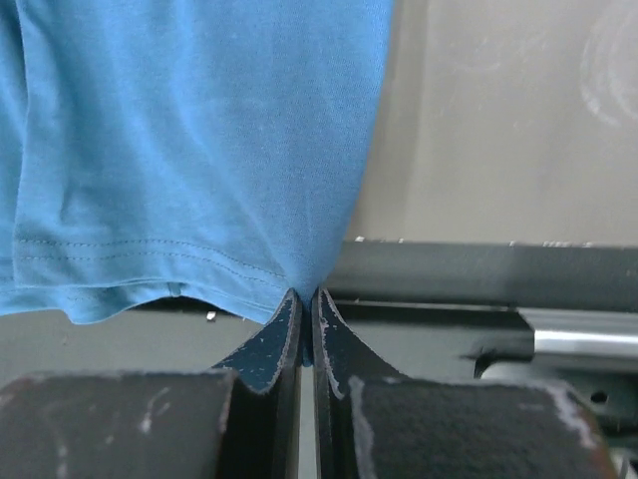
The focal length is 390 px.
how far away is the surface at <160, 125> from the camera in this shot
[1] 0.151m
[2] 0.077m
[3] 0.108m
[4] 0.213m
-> [1] 0.151m
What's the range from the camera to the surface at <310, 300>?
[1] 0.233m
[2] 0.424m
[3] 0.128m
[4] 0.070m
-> [3] 0.128m
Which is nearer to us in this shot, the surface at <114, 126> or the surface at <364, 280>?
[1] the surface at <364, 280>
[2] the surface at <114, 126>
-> [2] the surface at <114, 126>
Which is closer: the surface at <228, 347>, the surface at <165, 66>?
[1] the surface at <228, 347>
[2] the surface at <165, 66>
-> [2] the surface at <165, 66>
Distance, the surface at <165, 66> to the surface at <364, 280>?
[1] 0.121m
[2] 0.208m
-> [1] 0.121m
